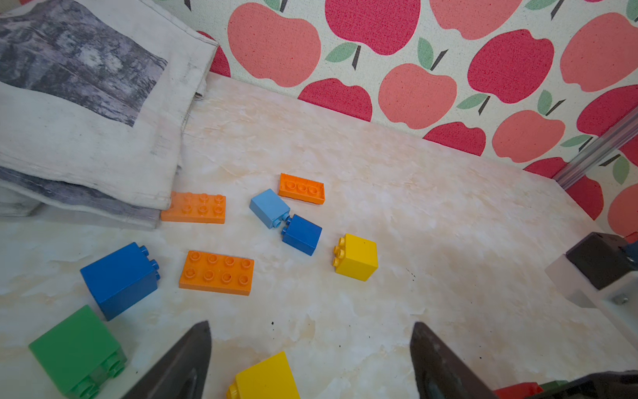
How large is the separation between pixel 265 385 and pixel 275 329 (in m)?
0.055

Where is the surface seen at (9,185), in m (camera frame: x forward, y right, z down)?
(0.194, -0.243, -0.010)

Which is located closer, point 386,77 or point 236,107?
point 236,107

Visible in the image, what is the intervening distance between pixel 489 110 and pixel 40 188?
0.808m

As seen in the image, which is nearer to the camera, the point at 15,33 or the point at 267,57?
the point at 15,33

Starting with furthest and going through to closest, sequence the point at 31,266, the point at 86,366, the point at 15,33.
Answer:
the point at 15,33, the point at 31,266, the point at 86,366

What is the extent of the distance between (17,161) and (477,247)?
55.5cm

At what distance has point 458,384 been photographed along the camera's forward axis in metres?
0.070

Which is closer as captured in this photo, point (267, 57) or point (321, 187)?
point (321, 187)

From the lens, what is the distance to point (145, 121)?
0.974 feet

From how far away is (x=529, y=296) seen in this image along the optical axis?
1.296 ft

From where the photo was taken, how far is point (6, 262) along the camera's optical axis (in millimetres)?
201

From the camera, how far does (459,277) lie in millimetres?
371

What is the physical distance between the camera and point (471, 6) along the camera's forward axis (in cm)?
49.1

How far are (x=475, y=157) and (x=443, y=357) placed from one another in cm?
70.5

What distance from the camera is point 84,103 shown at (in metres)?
0.255

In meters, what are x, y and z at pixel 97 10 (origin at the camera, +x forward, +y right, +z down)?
(0.330, -0.302, -0.241)

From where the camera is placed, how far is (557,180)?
2.564 ft

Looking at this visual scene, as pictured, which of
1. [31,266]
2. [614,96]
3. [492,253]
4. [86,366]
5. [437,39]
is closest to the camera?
[86,366]

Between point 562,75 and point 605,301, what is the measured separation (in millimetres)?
663

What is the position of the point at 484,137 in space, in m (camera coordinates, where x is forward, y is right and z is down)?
(0.691, 0.435, -0.156)

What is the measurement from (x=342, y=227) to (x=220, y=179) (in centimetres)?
17.1

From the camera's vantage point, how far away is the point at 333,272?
30.5cm
